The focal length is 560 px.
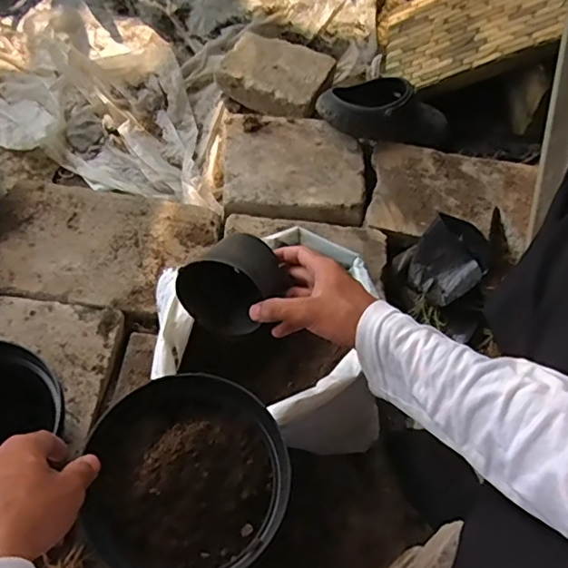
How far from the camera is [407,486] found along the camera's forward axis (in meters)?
0.704

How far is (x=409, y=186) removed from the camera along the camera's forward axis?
96.3 cm

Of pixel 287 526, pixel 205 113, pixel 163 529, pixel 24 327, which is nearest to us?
pixel 163 529

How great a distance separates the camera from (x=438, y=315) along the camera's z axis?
0.879 metres

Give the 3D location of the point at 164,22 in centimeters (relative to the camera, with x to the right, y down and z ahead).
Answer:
(-26.9, -59.0, 125.1)

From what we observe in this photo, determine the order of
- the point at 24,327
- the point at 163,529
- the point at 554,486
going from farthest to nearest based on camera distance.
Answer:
the point at 24,327 > the point at 163,529 > the point at 554,486

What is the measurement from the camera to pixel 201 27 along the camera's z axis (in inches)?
48.88

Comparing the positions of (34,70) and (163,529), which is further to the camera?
(34,70)

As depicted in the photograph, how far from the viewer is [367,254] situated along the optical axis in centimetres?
88.3

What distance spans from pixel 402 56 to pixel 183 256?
681 millimetres

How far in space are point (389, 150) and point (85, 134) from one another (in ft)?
1.845

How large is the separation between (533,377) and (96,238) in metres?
0.654

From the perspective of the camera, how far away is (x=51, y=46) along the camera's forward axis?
1049mm

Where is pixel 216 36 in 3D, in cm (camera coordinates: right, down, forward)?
(-15.1, -55.3, 124.1)

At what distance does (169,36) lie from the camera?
1.230 meters

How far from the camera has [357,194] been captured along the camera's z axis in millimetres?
939

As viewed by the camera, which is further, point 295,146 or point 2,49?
point 2,49

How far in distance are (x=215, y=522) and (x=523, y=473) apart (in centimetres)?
24.9

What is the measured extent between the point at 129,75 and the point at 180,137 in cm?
17.3

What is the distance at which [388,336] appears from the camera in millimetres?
482

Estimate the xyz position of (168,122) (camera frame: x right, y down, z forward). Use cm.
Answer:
(-22.6, -31.4, 108.4)

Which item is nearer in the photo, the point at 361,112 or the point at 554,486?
the point at 554,486

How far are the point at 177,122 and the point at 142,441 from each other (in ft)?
2.467
